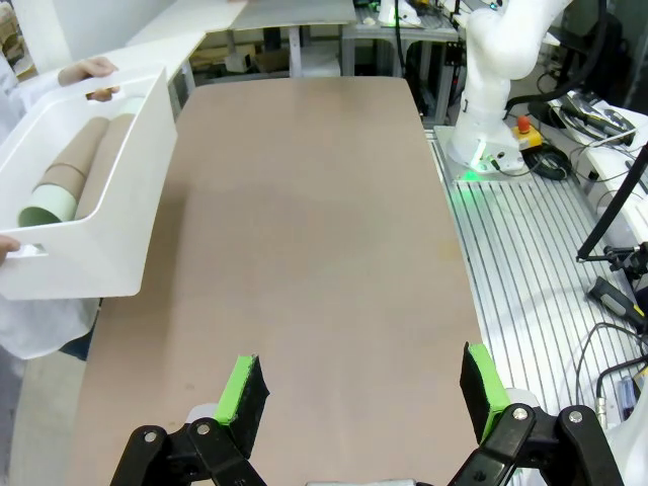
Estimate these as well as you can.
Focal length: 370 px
Comparing the spot at pixel (185, 26) with the spot at pixel (372, 318), the nearer to the camera is the spot at pixel (372, 318).
Comparing the spot at pixel (252, 347) with the spot at pixel (120, 61), the nearer to the camera is the spot at pixel (252, 347).
Comparing the spot at pixel (200, 264) with the spot at pixel (107, 223), the nearer to the camera is the spot at pixel (107, 223).
